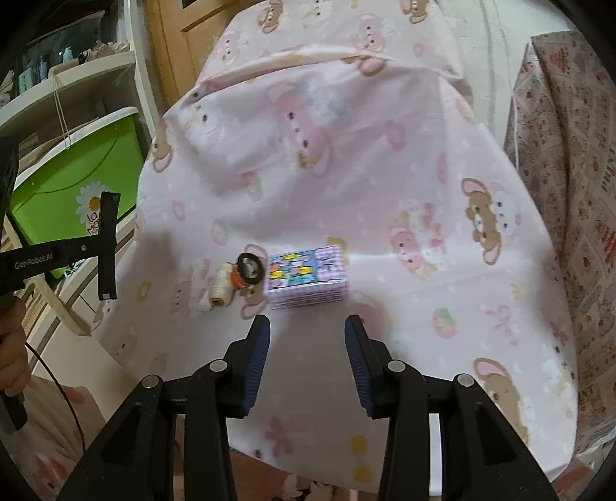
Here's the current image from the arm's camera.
The distance between the lens and point column 404, row 186 is 0.20 m.
Looking at point column 149, row 108 and point column 399, row 212, what sits nearer the lens is point column 399, row 212.
Along the camera's viewing axis, point column 379, row 279 is 0.22 m out.
Out of point column 372, row 127 and point column 429, row 269, the one further from the camera is point column 429, row 269.
